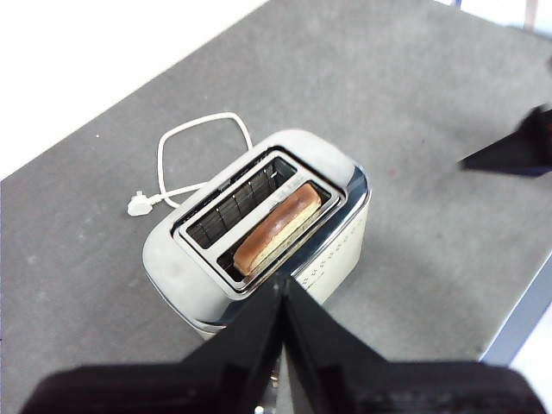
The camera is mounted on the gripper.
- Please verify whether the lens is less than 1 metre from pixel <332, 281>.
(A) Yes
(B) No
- A
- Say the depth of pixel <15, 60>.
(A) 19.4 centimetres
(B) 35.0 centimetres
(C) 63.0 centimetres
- C
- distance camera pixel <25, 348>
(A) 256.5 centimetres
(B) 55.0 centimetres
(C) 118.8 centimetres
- B
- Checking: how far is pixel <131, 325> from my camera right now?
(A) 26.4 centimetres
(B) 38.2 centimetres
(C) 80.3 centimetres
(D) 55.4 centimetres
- D
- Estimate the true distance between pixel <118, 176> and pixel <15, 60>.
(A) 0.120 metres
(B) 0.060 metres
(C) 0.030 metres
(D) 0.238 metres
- D
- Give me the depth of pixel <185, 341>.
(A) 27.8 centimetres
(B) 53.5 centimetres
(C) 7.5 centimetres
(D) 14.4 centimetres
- B
